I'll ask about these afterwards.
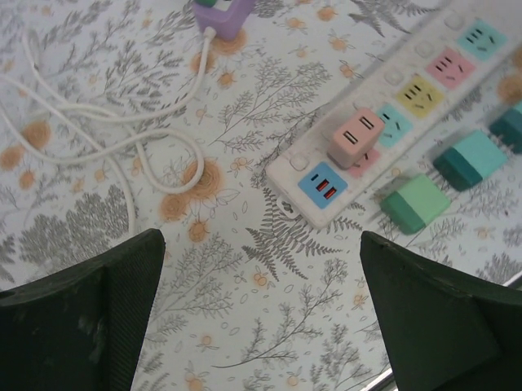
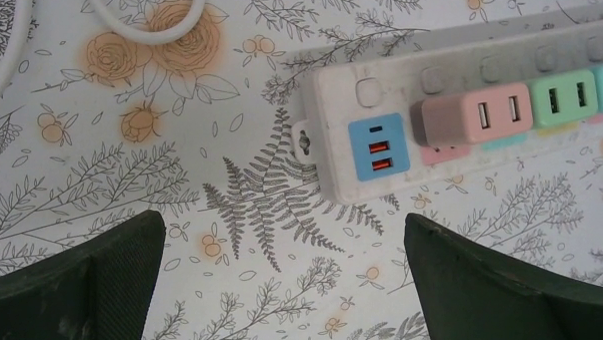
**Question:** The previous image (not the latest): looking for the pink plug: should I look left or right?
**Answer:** right

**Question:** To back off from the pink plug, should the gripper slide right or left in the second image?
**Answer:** left

